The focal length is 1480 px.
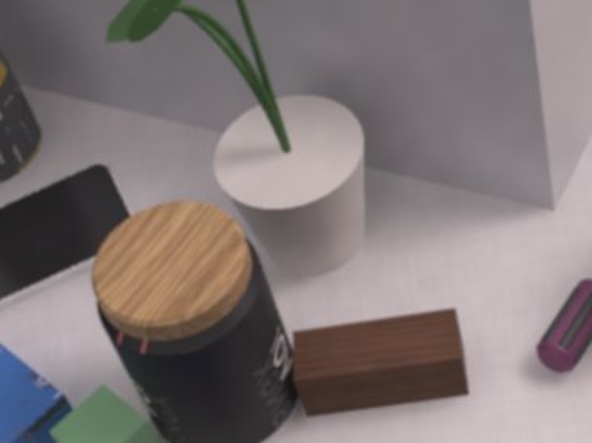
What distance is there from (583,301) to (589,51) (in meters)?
0.144

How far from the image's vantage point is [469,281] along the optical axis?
0.785m

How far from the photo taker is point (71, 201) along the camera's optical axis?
87.3 centimetres

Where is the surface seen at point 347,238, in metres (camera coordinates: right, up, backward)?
(0.027, -0.009, -0.792)

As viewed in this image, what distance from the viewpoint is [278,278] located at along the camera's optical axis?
81.3 centimetres

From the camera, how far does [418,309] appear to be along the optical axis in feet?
2.557

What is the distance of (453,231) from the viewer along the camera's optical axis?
80.9cm

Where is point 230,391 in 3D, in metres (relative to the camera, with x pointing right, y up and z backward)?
(-0.031, -0.081, -0.701)

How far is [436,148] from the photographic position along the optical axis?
2.655ft

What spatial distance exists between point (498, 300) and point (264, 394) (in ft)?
0.460

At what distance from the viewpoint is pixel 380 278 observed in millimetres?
798

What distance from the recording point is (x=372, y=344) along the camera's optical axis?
28.74 inches
